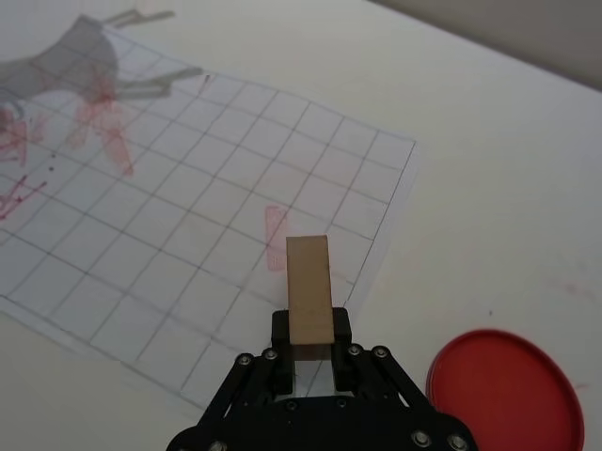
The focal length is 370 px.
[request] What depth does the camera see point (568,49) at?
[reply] Approx. 0.276 meters
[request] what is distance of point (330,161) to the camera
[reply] Approx. 0.221 meters
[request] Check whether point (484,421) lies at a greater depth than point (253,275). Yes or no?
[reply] No
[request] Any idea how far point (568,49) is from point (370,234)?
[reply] Approx. 0.227 meters
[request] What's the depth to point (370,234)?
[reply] Approx. 0.201 meters
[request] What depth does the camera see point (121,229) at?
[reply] Approx. 0.197 meters
